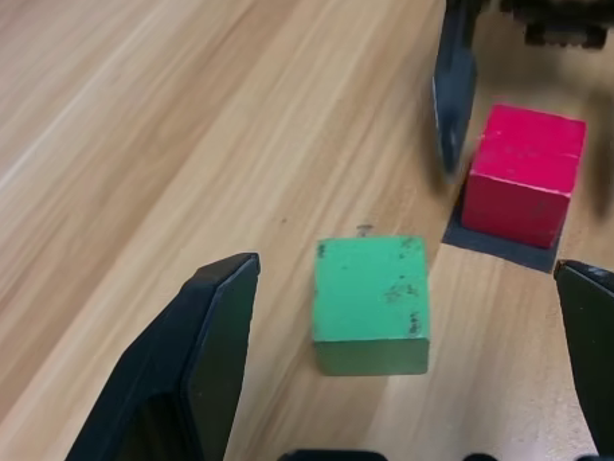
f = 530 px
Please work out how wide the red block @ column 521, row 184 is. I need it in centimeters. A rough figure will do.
4
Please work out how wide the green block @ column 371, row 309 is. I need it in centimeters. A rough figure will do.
4
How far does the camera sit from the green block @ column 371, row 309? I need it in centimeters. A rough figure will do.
18
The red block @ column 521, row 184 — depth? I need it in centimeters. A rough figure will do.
20
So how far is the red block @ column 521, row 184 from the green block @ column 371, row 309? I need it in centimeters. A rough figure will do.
8
